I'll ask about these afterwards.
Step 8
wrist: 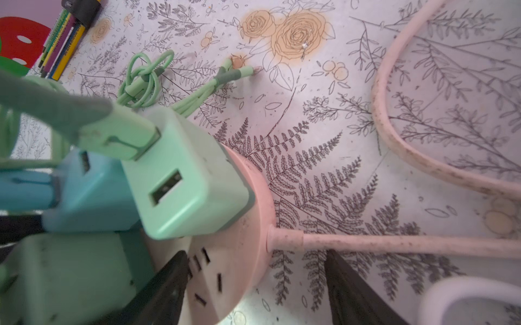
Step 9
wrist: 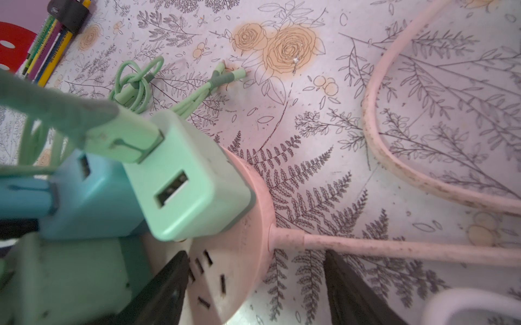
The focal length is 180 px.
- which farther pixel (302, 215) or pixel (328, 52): Pixel (328, 52).
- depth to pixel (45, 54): 248mm.
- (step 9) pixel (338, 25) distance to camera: 137mm.
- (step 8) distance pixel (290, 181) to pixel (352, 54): 92mm.
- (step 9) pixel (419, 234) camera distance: 95mm.
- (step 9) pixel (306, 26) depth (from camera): 145mm.
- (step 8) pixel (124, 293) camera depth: 82mm.
